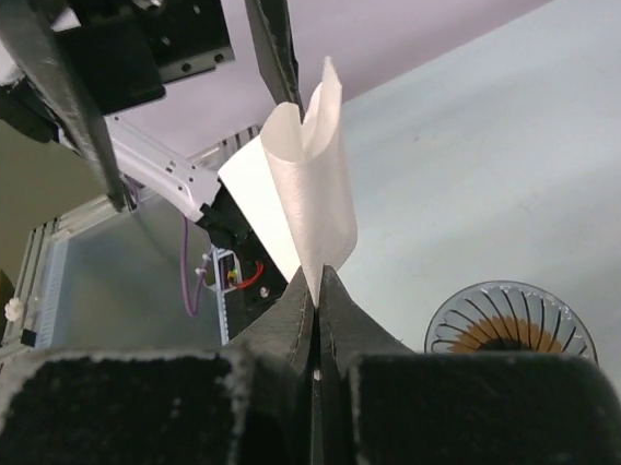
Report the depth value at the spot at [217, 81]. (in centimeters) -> The depth is 78.9 cm.
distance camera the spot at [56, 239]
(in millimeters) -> The depth is 940 mm.
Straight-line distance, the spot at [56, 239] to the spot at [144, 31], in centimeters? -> Roughly 85.9 cm in a straight line.
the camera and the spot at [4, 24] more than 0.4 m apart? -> No.
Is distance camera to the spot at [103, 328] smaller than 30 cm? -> No.
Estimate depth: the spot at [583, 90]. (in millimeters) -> The spot at [583, 90] sits about 615 mm away.
